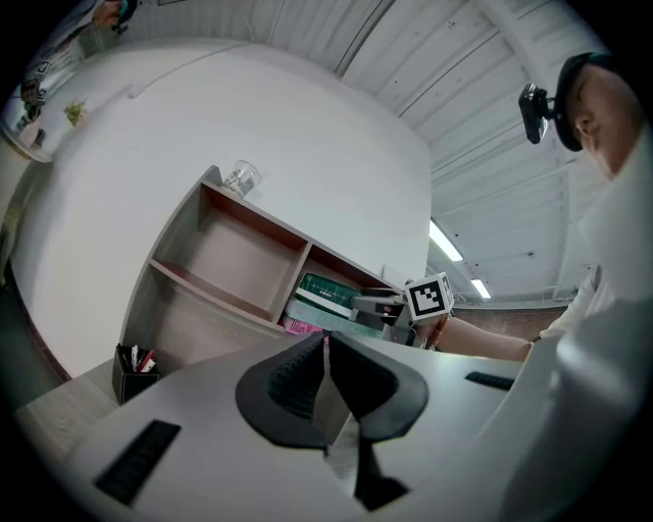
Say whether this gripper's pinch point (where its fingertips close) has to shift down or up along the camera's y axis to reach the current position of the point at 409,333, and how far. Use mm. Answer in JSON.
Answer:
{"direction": "down", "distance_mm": 94}

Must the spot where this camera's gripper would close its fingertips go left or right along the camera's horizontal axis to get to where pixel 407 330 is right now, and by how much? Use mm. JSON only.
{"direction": "right", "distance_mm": 142}

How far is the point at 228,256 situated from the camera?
1.293 ft

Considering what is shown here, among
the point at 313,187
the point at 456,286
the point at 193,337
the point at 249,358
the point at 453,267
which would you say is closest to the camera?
the point at 249,358

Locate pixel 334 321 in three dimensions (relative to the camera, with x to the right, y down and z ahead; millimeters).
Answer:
(17, 139, 321)

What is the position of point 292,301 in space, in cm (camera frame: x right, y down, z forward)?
(-7.0, 8.9, 30.4)

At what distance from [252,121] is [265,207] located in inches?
16.73

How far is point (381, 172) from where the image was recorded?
2.382 ft

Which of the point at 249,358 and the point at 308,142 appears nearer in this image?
the point at 249,358

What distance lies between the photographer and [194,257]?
1.167 ft

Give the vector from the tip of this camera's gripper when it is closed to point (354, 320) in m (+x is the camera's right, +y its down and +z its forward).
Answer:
(0.059, 0.097, 0.239)

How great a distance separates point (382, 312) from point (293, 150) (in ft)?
2.105

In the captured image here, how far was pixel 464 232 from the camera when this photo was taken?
78.30 inches

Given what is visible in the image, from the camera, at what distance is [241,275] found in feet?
1.318

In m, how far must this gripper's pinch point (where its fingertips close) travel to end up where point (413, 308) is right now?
0.195

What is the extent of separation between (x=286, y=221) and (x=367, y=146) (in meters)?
0.665

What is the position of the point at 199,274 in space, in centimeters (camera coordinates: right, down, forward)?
(-35.4, 4.7, 35.7)

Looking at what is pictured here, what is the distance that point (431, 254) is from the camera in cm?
284.3

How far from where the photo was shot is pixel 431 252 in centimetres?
279.2

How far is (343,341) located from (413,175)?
114.6 centimetres

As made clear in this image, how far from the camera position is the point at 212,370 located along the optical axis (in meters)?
0.051

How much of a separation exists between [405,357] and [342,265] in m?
0.384

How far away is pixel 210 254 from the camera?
37.6 centimetres

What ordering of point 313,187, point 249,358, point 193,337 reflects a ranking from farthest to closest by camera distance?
point 313,187, point 193,337, point 249,358

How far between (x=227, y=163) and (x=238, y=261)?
34.6 centimetres

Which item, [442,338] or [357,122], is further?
[357,122]

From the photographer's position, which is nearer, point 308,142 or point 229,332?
point 229,332
